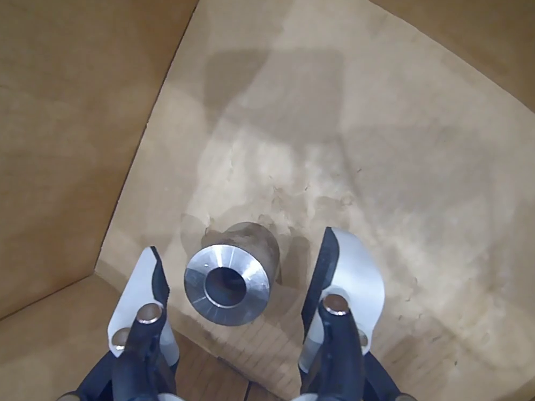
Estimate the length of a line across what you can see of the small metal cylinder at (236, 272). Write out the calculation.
Physical size ≈ 3.7 cm
Edge pixels: (191, 258), (273, 285)
Size in the image = sqrt((273 - 191)^2 + (285 - 258)^2) = 86 px
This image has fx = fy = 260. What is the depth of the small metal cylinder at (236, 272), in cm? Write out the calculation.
Depth = focal length * physical size / size in the image = 260 * 3.7 / 86 = 11.2 cm
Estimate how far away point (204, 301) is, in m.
0.117
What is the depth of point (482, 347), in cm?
14.5
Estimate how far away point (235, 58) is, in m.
0.136
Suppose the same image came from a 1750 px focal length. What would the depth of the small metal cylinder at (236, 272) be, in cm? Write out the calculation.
Depth = focal length * physical size / size in the image = 1750 * 3.7 / 86 = 75.3 cm
